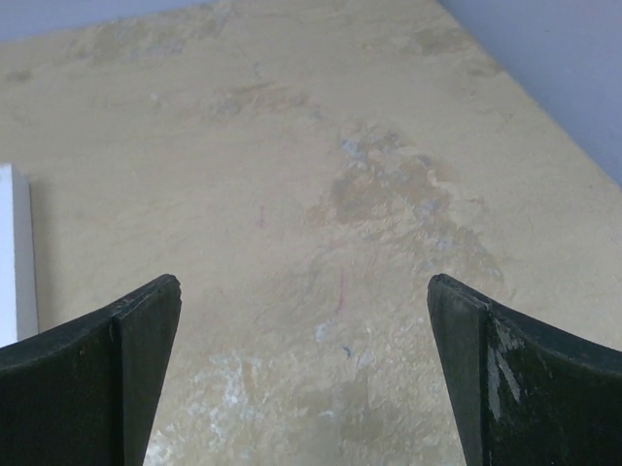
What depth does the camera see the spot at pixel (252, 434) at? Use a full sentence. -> Relative to the camera, the spot at pixel (252, 434) sits at a depth of 19.6 centimetres.
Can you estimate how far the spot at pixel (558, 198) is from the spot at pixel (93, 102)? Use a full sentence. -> The vector from the spot at pixel (93, 102) to the spot at pixel (558, 198) has a length of 35.8 centimetres.
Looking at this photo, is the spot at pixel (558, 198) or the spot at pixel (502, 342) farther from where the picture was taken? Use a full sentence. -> Of the pair the spot at pixel (558, 198) and the spot at pixel (502, 342), the one farther out is the spot at pixel (558, 198).
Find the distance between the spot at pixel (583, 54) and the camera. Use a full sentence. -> The spot at pixel (583, 54) sits 30.5 centimetres from the camera.
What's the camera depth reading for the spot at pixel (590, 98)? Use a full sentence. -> In camera coordinates, the spot at pixel (590, 98) has a depth of 30.7 centimetres.
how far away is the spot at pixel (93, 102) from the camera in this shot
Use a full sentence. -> From the lens, the spot at pixel (93, 102) is about 34.7 centimetres away.
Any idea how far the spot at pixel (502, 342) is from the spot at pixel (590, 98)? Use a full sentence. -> In the real scene, the spot at pixel (502, 342) and the spot at pixel (590, 98) are separated by 29.5 centimetres, point to point.
